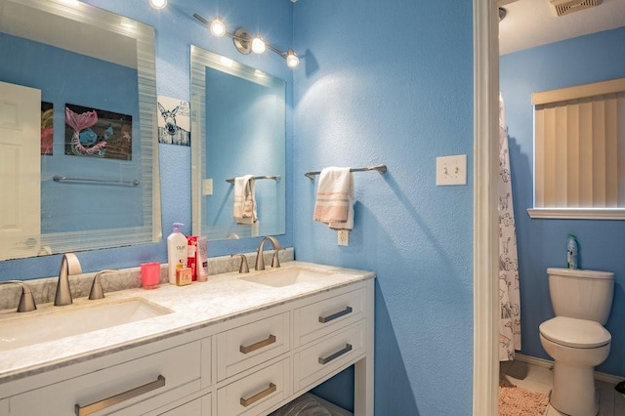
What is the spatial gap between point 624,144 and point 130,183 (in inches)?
120

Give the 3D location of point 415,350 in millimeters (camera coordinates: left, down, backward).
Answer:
(-472, 651, -1551)

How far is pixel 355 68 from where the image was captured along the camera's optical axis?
1.76m

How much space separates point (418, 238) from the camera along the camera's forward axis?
1547 millimetres

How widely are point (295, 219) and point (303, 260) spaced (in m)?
0.25

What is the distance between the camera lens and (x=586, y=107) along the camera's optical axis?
2.42 metres

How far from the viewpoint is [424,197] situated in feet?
5.01

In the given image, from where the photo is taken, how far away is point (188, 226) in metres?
1.54

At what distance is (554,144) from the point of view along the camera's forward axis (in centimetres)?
253

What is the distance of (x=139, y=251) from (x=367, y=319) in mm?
1065

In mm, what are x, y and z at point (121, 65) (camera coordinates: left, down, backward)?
(755, -562, -1338)

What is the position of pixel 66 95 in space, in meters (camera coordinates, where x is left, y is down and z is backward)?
(0.87, -0.40, -1.21)

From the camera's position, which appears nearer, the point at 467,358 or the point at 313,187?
the point at 467,358

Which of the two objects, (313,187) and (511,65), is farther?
(511,65)

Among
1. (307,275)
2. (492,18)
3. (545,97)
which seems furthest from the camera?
(545,97)

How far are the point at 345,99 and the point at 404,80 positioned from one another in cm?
34

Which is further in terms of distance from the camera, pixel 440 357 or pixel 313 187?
pixel 313 187

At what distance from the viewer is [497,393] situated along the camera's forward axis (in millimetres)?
1366

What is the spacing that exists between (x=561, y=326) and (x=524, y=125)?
148 cm

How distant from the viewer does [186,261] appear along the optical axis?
143cm

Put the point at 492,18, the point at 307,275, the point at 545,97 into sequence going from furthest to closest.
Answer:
1. the point at 545,97
2. the point at 307,275
3. the point at 492,18

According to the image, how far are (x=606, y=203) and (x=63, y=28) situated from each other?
3214 mm

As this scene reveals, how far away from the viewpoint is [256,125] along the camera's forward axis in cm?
188
